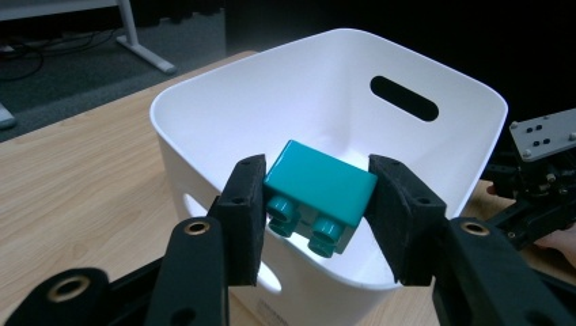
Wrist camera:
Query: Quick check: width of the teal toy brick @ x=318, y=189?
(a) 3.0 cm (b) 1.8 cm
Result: (a)
